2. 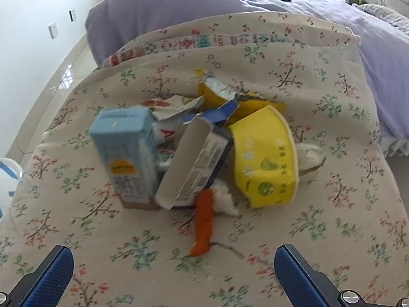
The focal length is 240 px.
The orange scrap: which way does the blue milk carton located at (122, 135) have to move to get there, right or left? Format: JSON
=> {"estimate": "right"}
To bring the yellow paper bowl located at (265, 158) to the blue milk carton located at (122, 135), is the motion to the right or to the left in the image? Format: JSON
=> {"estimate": "left"}
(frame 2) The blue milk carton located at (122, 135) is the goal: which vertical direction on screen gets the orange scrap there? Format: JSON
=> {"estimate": "up"}
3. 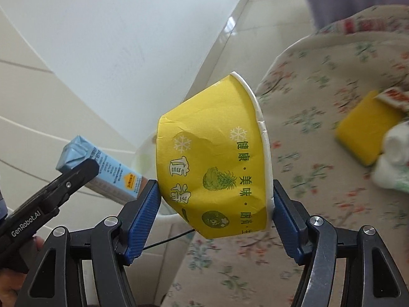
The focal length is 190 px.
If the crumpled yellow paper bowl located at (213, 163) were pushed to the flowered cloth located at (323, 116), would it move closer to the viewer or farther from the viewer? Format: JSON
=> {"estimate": "farther"}
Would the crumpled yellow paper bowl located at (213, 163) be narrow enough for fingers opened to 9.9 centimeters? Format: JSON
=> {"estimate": true}
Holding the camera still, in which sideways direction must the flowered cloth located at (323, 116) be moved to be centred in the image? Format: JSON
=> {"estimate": "left"}
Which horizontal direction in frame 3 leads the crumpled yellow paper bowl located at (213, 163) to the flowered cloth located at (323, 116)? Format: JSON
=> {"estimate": "right"}
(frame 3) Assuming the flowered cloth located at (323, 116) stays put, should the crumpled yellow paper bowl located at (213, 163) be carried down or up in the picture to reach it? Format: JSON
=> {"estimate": "up"}
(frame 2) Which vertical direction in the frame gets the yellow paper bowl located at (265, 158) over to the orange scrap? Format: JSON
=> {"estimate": "down"}
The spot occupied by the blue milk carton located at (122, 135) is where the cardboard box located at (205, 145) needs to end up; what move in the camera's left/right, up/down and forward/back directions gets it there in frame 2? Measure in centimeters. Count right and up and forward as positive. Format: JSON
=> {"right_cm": -7.1, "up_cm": 0.6, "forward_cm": -2.5}
